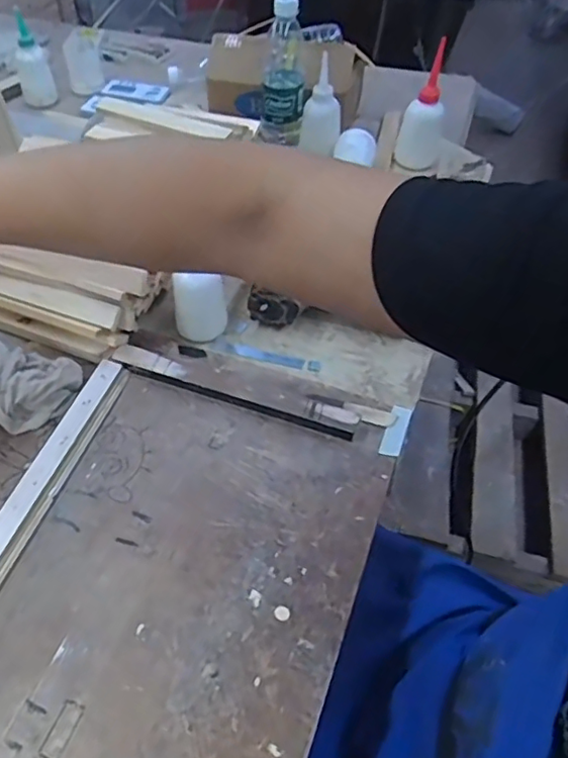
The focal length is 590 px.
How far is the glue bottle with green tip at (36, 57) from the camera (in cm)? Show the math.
Edges: (18, 8), (40, 109)
Real size ≈ 18.5 cm
Apparent size = sqrt((40 - 18)^2 + (109 - 8)^2) = 103 px
Depth = focal length * real size / apparent size = 590 * 18.5 / 103 = 106.0 cm
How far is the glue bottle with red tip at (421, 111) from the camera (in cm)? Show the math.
Edges: (442, 36), (412, 174)
Real size ≈ 21.0 cm
Apparent size = sqrt((442 - 412)^2 + (174 - 36)^2) = 141 px
Depth = focal length * real size / apparent size = 590 * 21.0 / 141 = 87.9 cm
